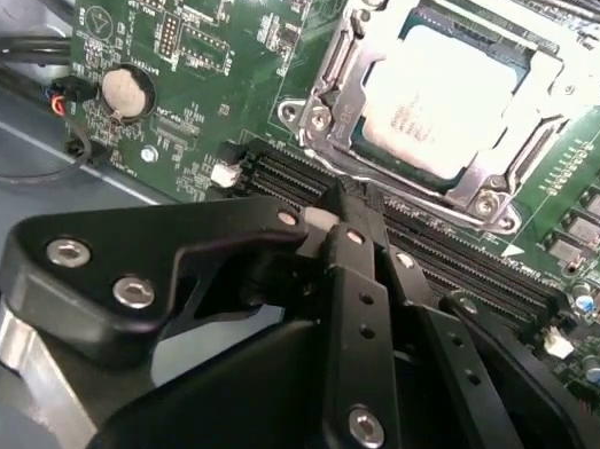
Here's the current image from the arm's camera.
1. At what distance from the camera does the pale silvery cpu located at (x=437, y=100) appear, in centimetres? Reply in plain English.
In this image, the depth of the pale silvery cpu located at (x=437, y=100) is roughly 15.1 centimetres.
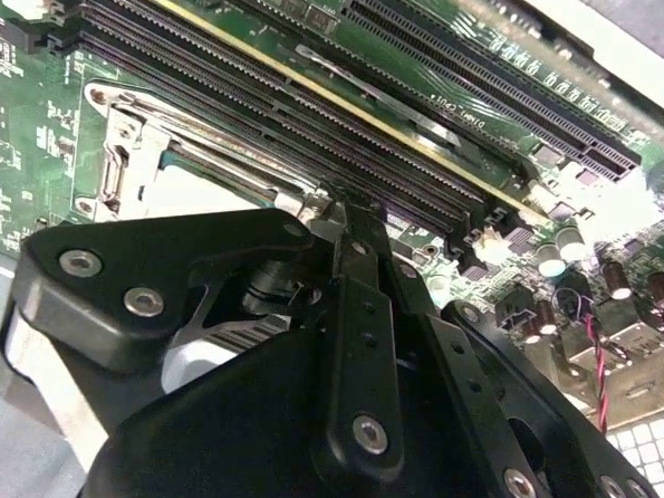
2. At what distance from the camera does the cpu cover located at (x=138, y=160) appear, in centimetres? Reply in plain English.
In this image, the depth of the cpu cover located at (x=138, y=160) is roughly 15.0 centimetres.
